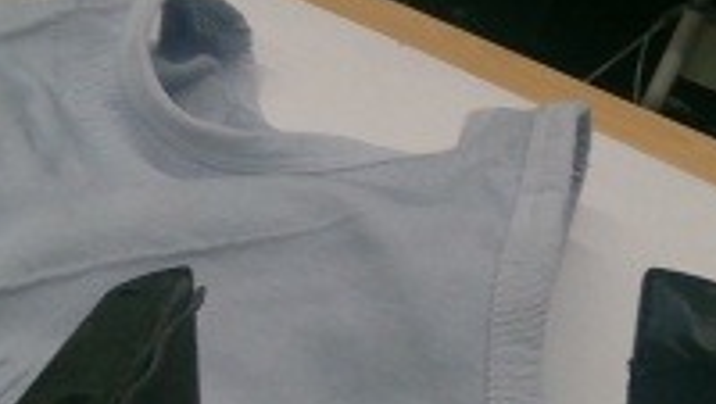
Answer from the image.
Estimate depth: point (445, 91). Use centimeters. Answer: Somewhere near 38.8 centimeters.
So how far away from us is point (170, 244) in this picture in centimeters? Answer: It's roughly 19.4 centimeters from the lens.
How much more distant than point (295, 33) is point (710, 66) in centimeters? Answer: Point (710, 66) sits 118.9 centimeters further back.
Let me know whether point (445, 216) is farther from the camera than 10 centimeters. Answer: Yes
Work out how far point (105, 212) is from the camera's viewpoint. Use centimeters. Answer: The depth is 19.8 centimeters.
